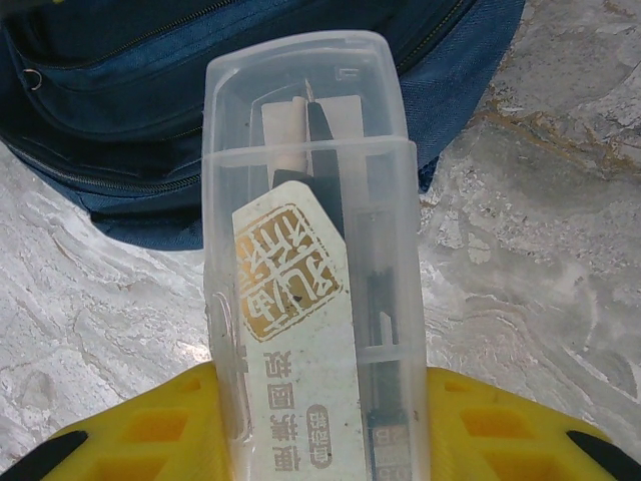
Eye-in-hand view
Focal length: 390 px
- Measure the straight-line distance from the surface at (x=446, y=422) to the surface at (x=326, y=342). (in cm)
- approximately 2.6 cm
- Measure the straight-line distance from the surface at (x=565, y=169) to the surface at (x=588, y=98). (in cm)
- approximately 3.7 cm
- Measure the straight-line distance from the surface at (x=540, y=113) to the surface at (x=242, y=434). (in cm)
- approximately 20.8 cm
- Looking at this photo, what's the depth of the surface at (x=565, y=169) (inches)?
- approximately 7.8 in
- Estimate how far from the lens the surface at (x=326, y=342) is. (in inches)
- approximately 3.0 in
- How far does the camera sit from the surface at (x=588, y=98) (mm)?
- approximately 195 mm
